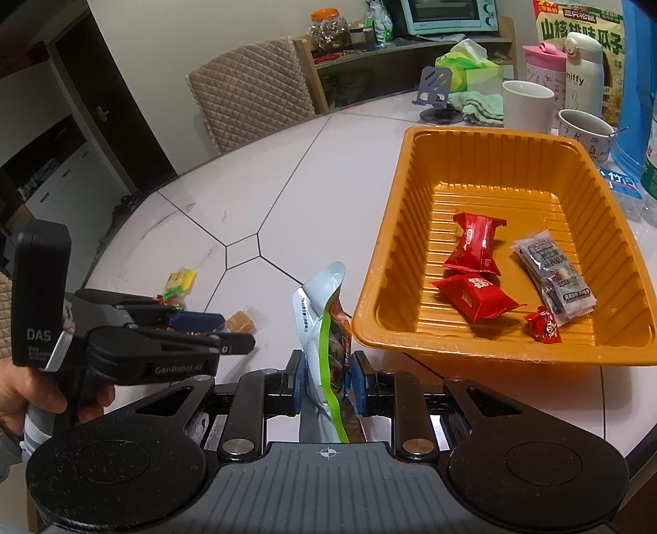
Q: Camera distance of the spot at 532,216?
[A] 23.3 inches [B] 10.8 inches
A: [B] 10.8 inches
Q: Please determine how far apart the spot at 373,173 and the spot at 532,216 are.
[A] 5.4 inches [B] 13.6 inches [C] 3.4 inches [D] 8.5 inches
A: [D] 8.5 inches
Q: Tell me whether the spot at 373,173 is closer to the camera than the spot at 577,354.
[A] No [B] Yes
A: [A] No
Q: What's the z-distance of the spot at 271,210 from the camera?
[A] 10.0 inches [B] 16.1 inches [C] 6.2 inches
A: [B] 16.1 inches
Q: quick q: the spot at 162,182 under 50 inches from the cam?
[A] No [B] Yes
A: [A] No
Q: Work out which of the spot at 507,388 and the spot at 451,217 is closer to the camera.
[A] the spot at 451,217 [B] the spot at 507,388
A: [B] the spot at 507,388
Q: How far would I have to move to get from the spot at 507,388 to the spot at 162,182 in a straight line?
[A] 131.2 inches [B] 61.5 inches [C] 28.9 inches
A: [A] 131.2 inches
